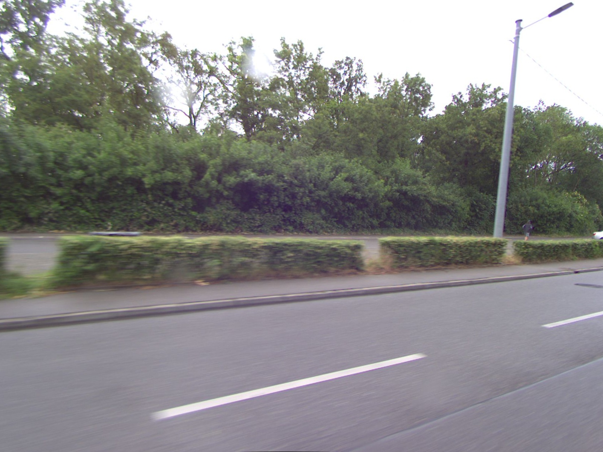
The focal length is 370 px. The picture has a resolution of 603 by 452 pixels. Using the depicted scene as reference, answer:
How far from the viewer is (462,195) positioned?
44818 millimetres

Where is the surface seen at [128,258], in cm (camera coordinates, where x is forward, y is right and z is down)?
(703, -334, 59)

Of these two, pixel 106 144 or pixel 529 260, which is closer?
pixel 529 260

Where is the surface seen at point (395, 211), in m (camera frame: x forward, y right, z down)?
(36.49, 9.14, -1.33)

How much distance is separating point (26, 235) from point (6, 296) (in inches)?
523

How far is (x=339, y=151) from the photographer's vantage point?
36.8m

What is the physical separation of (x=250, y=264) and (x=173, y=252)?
1768mm

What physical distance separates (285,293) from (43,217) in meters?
19.6

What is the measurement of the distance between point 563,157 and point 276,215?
190 ft

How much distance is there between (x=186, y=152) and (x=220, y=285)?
17437mm

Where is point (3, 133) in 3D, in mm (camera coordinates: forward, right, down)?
(18255, -15075, -4485)

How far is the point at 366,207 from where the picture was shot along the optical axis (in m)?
34.3

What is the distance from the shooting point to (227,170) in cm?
2540

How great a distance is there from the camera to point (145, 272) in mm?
7337

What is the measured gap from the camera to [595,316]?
677cm

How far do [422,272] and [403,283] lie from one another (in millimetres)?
1942

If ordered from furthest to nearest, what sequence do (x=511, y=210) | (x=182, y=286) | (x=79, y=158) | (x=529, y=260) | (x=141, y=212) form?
1. (x=511, y=210)
2. (x=141, y=212)
3. (x=79, y=158)
4. (x=529, y=260)
5. (x=182, y=286)

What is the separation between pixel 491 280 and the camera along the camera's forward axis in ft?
35.2

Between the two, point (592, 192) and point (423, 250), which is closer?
point (423, 250)

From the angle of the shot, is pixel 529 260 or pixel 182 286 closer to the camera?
pixel 182 286

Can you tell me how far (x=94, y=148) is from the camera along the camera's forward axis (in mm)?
21304

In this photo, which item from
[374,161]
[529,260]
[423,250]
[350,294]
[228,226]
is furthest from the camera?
[374,161]

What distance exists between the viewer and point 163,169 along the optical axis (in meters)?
22.3
